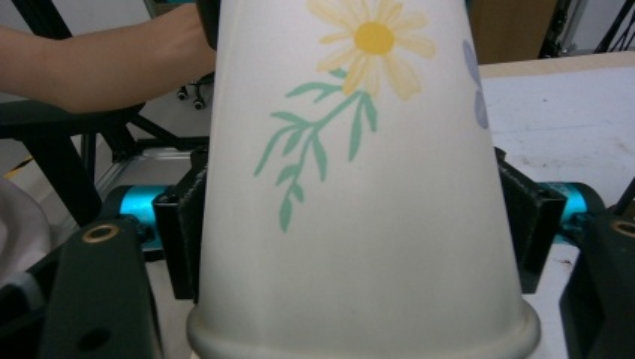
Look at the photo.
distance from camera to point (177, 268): 8 cm
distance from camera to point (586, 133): 34 cm
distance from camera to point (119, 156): 153 cm
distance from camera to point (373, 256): 6 cm
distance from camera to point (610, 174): 30 cm
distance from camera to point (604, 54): 48 cm
